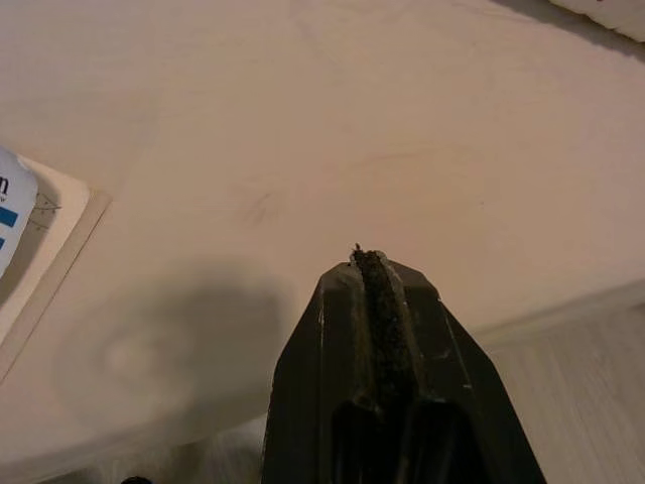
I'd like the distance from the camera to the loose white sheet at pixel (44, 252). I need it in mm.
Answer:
Close to 237mm.
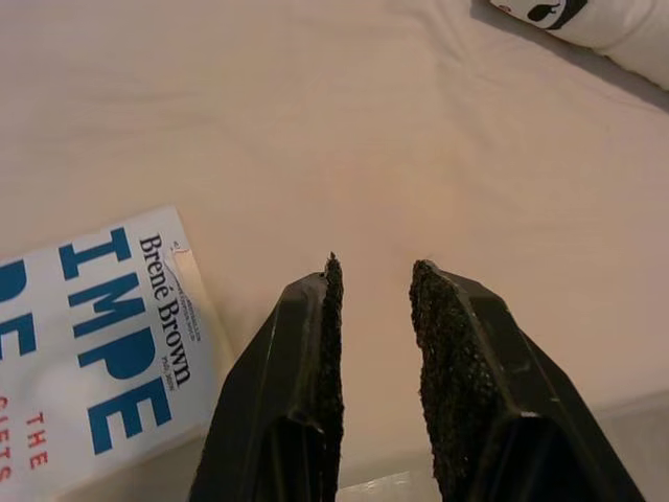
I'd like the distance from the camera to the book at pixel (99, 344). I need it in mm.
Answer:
Close to 227mm.
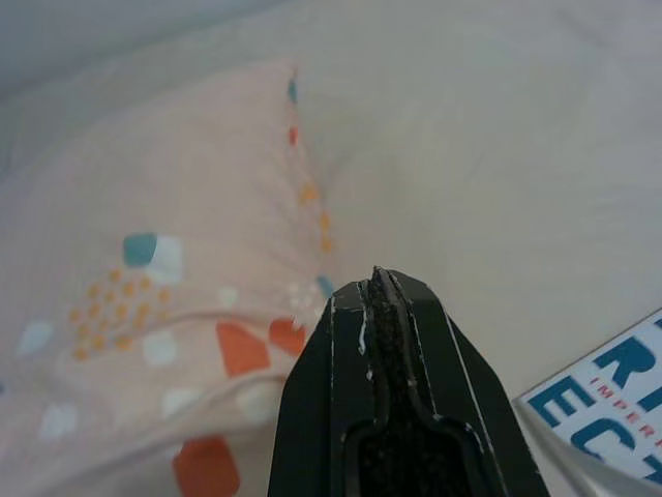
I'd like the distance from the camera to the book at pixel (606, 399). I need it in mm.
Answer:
Close to 289mm.
